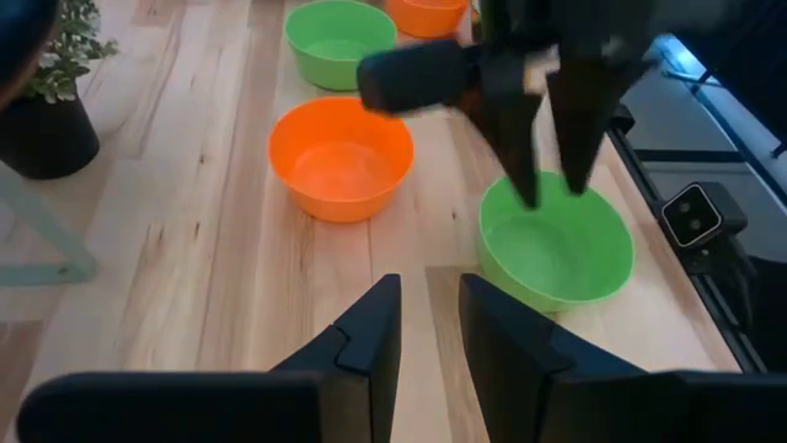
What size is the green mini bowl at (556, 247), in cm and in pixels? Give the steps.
Actual span ≈ 12.0 cm
Edges: (480, 252), (627, 230)
Span in the image = √((627 - 480)² + (252 - 230)²) = 149 px
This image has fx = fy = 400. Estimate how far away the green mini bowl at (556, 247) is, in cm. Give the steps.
Depth = focal length × actual span / span in the image = 400 × 12.0 / 149 = 32.2 cm
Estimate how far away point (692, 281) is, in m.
0.342
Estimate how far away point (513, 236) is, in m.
0.347
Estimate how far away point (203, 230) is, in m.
0.319
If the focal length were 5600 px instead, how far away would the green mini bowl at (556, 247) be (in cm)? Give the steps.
Depth = focal length × actual span / span in the image = 5600 × 12.0 / 149 = 451.0 cm
